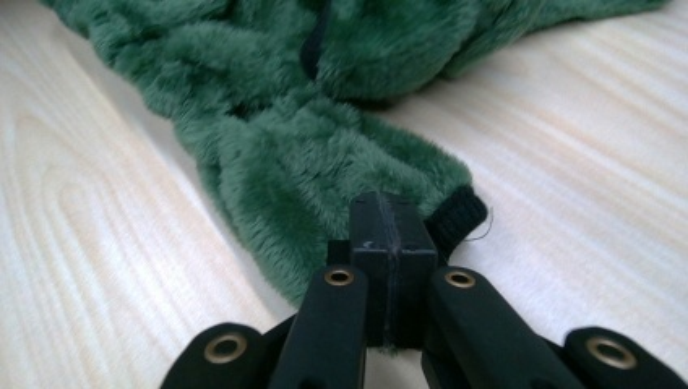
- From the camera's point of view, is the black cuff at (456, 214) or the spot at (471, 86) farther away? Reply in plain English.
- In terms of distance to the camera, between the spot at (471, 86) and the black cuff at (456, 214) the larger belongs to the spot at (471, 86).
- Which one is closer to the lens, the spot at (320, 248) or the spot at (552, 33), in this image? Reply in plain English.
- Of the spot at (320, 248) and the spot at (552, 33), the lower depth value goes to the spot at (320, 248).
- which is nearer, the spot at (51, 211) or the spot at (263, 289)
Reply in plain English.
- Of the spot at (51, 211) and the spot at (263, 289), the one in front from the camera's view is the spot at (263, 289).
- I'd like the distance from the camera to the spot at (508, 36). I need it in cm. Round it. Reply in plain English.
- The z-distance from the camera to the spot at (508, 36) is 13 centimetres.
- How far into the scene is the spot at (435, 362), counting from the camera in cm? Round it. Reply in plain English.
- Seen from the camera, the spot at (435, 362) lies at a depth of 7 centimetres.
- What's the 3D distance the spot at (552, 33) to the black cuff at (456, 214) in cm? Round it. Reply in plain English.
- The segment joining the spot at (552, 33) and the black cuff at (456, 214) has a length of 11 centimetres.
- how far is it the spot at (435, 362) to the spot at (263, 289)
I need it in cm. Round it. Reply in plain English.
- The estimated distance from the spot at (263, 289) to the spot at (435, 362) is 6 centimetres.
